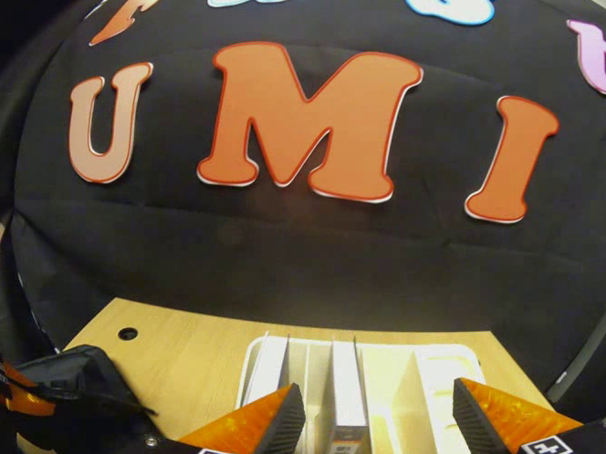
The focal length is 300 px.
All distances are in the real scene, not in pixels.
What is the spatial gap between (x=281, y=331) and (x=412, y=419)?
1.376 ft

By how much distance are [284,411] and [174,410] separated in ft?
1.512

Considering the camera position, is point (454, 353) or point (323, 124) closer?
point (454, 353)

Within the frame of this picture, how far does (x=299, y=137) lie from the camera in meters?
0.491

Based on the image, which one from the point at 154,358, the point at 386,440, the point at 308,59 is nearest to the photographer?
the point at 386,440

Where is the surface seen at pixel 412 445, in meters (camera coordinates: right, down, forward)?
(0.137, 0.353, 0.290)

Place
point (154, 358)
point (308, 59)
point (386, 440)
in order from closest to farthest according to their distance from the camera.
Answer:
point (386, 440) < point (308, 59) < point (154, 358)

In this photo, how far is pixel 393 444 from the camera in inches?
13.42

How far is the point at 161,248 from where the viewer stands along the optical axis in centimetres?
63.0

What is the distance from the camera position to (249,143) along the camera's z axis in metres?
0.506

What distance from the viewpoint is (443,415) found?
0.273 meters

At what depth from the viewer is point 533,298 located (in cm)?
60.2

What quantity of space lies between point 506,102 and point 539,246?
39.8cm

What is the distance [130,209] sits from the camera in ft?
1.941

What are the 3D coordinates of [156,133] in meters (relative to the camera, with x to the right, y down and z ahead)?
(-0.301, -0.215, 0.513)

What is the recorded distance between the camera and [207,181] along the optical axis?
21.44 inches

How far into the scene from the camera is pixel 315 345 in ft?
1.311

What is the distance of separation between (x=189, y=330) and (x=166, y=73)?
0.648 m

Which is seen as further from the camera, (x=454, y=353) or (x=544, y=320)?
(x=544, y=320)

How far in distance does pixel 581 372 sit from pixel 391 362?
861mm

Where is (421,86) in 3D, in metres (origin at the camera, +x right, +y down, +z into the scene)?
(0.187, -0.286, 0.432)

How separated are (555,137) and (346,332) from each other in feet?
2.380
